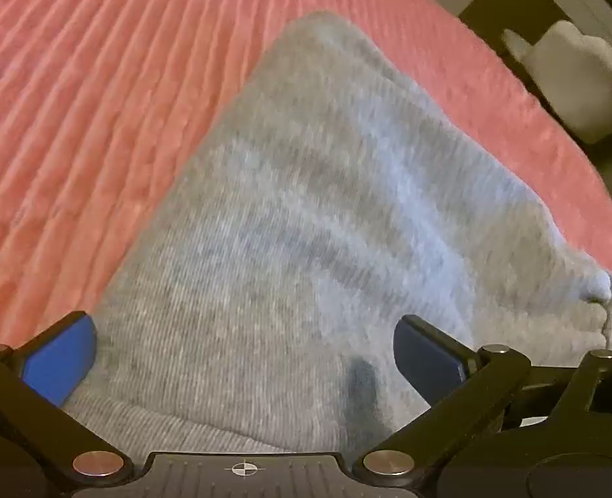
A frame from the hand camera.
Can you estimate how far the spot at pixel 91,206 is from the spot at pixel 234,59, in m?
The vector from the spot at pixel 234,59 to the spot at pixel 91,206 has a length of 0.148 m.
I'd like the distance from the camera to the spot at pixel 445,67. Measure in m.
The camera depth at the spot at pixel 445,67 is 0.500 m.
Out of the spot at pixel 551,22 and the spot at pixel 258,8, which is closer in?
When the spot at pixel 551,22 and the spot at pixel 258,8 are compared by distance to the camera, the closer is the spot at pixel 258,8.
What's the camera's distance to the spot at pixel 563,4, in m?
From the viewpoint of this photo, the spot at pixel 563,4 is 1.317 m away.
Could you estimate how far the spot at pixel 239,303 is from the camera, in m?
The range from the camera to the spot at pixel 239,303 is 0.161 m.
which is nearer, the spot at pixel 234,59 or the spot at pixel 91,206
Between the spot at pixel 234,59 and the spot at pixel 91,206, the one closer to the camera is the spot at pixel 91,206.
